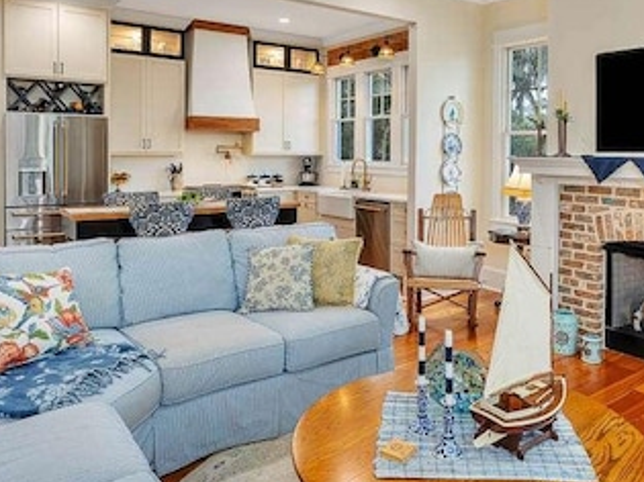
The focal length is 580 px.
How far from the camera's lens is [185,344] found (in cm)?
275

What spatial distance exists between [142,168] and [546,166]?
15.0 feet

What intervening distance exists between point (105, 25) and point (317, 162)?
3.01 metres

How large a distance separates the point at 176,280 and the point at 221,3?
361 centimetres

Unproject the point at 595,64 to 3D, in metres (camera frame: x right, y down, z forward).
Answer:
(1.87, -1.20, 3.68)

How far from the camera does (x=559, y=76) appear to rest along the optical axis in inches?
155

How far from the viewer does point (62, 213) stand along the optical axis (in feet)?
17.9

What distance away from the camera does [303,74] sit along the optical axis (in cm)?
742

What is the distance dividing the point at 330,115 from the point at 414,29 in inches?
106

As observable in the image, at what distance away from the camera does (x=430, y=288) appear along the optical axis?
167 inches

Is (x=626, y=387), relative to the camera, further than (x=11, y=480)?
Yes

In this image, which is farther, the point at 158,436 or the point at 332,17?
the point at 332,17

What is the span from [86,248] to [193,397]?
1.00 m

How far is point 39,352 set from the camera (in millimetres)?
2551

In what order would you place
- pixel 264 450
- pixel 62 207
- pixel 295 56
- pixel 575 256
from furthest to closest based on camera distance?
pixel 295 56 > pixel 62 207 > pixel 575 256 > pixel 264 450

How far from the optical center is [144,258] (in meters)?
3.19

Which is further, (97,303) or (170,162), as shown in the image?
(170,162)

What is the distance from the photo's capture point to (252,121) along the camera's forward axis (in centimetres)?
682

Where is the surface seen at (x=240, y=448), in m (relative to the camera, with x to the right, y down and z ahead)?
(-0.34, 0.91, 2.80)

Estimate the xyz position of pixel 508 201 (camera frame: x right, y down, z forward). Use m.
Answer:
(1.78, -0.39, 5.37)

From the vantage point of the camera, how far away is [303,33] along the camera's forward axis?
23.5 ft

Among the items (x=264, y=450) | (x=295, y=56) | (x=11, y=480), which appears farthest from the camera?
(x=295, y=56)

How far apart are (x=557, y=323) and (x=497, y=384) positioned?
2.36 meters
